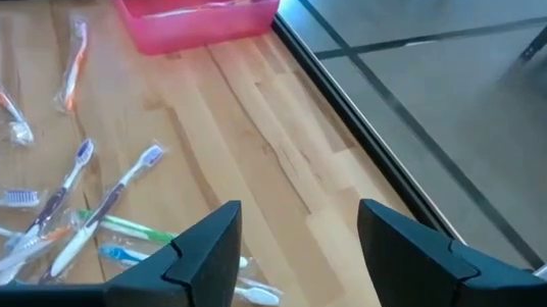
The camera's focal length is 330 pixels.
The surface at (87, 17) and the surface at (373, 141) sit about 0.497 m from each other.
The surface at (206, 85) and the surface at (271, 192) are 0.202 m apart.
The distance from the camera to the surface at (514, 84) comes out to 2.268 m.
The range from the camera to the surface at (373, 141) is 0.479 m.
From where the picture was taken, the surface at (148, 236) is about 0.345 m away.
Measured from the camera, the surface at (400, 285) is 0.078 m away.
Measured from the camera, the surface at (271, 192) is 0.411 m away.
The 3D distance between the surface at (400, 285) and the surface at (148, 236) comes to 0.316 m.
